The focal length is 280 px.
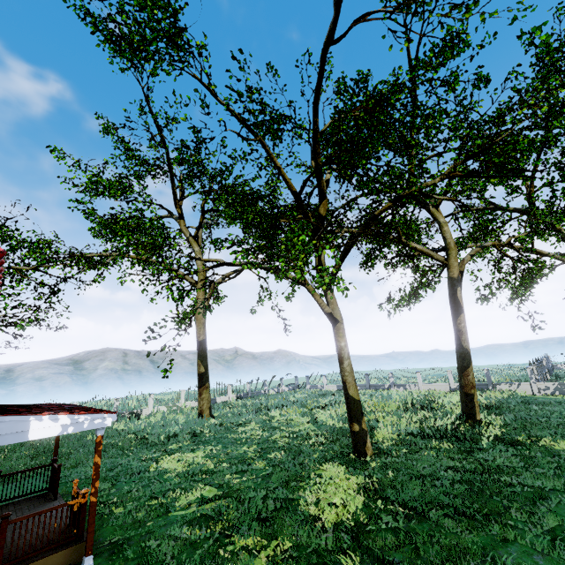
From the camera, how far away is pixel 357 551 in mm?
6105

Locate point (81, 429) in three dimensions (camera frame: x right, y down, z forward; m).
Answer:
(-4.90, 3.59, 6.89)

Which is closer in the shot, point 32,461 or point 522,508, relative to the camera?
point 522,508

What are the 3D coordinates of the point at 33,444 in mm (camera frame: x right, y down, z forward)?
(-16096, 10492, 18297)

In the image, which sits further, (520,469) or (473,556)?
(520,469)

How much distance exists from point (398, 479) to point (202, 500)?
6.51 metres

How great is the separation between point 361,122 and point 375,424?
1624cm

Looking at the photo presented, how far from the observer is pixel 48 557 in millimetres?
6277

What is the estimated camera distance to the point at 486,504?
7680 millimetres

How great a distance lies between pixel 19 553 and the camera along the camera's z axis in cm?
643

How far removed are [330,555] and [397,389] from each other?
1189 inches

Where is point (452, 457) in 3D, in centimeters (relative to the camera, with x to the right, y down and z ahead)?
(660, 680, 1097)

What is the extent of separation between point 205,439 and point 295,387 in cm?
2731

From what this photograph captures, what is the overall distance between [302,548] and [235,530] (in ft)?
6.26

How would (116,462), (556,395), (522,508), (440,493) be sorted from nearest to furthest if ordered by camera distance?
1. (522,508)
2. (440,493)
3. (116,462)
4. (556,395)

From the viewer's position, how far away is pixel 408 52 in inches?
673

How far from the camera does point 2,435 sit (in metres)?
5.96

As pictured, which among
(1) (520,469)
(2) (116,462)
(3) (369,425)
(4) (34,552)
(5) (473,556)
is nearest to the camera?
(5) (473,556)

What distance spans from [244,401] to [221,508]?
25.7 metres

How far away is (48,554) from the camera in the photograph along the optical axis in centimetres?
631

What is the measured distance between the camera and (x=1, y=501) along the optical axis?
915 cm

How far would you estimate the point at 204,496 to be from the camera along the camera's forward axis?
9.55 metres

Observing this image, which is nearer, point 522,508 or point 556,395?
point 522,508
